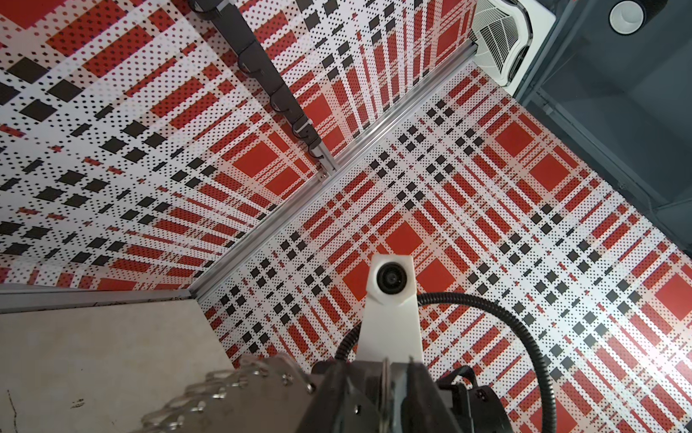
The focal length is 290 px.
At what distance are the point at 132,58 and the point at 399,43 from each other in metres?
0.445

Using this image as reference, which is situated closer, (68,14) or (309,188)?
(68,14)

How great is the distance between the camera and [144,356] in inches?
21.05

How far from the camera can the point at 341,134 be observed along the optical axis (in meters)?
0.699

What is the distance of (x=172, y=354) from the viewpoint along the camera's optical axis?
581 millimetres

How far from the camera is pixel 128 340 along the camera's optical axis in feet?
1.748

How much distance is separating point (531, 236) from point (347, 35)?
571mm

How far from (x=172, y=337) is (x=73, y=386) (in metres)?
0.186

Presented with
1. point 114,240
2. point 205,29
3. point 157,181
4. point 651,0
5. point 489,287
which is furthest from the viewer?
point 651,0

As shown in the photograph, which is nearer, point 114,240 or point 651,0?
point 114,240

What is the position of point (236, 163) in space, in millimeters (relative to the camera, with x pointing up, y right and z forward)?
(93, -202, 571)

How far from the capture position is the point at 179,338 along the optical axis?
0.621 metres

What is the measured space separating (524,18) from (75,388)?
97.30 inches

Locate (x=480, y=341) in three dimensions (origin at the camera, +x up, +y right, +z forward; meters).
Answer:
(-0.265, 0.308, 0.631)

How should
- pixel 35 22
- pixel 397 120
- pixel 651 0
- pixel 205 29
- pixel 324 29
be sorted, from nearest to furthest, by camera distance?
pixel 35 22 → pixel 205 29 → pixel 324 29 → pixel 397 120 → pixel 651 0

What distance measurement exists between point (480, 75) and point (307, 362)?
82.4cm

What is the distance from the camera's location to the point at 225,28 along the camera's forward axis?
0.327 meters

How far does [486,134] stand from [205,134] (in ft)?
2.077

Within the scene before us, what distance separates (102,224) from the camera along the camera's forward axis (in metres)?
0.507

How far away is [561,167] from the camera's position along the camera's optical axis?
25.89 inches

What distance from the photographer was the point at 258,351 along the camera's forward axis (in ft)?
2.457

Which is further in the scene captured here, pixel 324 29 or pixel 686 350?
pixel 686 350

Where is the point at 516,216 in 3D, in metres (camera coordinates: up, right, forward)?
(0.002, 0.416, 0.662)
